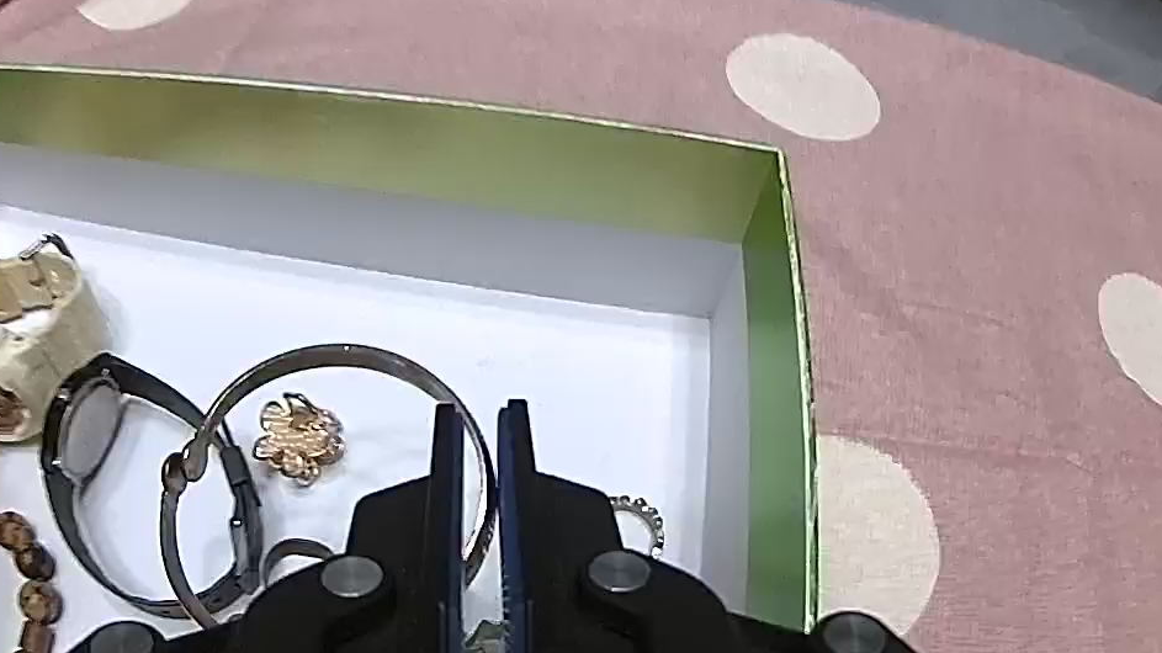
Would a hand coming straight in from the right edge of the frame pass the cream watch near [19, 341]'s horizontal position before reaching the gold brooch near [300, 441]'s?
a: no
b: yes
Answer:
a
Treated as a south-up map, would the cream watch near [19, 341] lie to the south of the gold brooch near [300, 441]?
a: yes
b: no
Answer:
a
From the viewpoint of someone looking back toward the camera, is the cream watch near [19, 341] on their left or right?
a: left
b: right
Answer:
b
